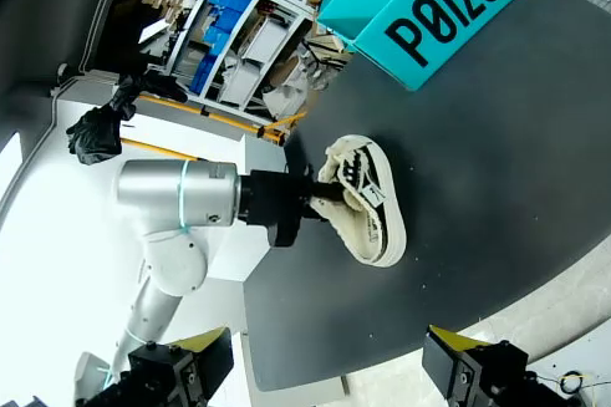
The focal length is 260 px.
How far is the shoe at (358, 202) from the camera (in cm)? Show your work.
Actual size ≈ 12.4 cm
Edge pixels: (317, 213), (395, 194)
Size in pixels = sqrt((395 - 317)^2 + (213 - 194)^2) = 80 px
Distance from the camera = focal length * actual size / size in pixels = 260 * 12.4 / 80 = 40.3 cm
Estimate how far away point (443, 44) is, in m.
0.319
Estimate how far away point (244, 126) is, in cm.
213.2
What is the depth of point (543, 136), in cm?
22.5
